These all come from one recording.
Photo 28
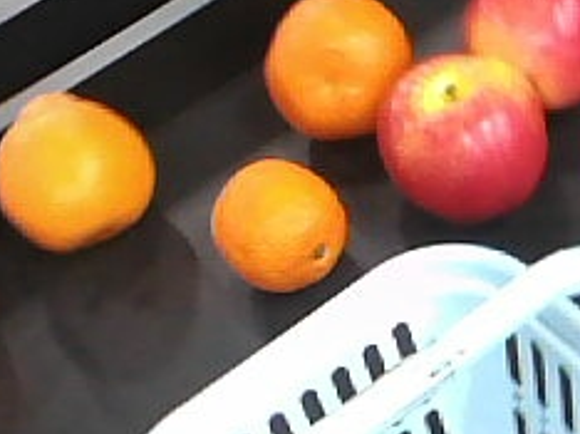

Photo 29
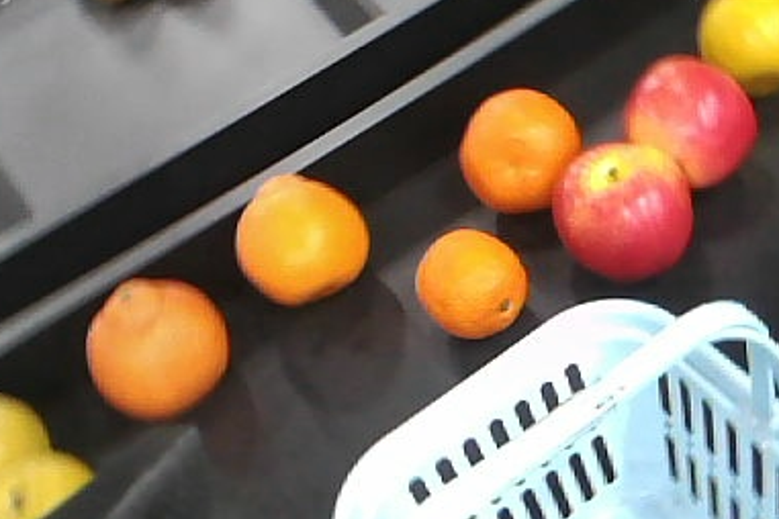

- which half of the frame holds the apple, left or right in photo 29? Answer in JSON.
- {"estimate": "right"}
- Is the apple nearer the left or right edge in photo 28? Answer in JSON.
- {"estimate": "right"}
